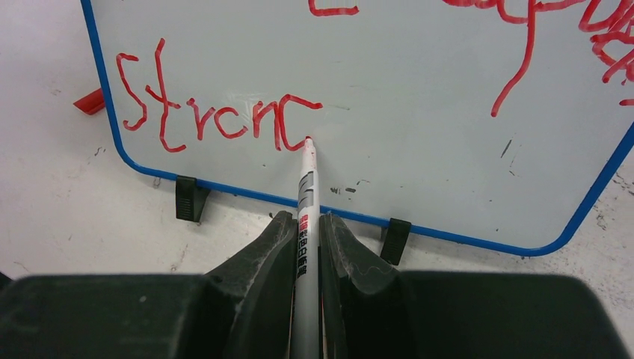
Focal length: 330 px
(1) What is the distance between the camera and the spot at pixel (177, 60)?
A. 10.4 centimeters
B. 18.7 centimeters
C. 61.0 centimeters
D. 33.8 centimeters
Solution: B
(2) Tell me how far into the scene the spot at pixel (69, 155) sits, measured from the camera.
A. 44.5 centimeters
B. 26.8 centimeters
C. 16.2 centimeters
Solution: B
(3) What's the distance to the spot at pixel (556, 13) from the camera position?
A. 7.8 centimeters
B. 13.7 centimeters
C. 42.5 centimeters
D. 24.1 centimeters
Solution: B
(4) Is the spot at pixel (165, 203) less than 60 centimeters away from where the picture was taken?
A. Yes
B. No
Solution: A
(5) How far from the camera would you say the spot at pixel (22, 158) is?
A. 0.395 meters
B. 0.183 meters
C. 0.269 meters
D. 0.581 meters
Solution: C
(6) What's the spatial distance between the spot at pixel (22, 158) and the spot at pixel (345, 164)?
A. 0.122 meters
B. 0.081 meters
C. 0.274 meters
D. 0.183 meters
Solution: C
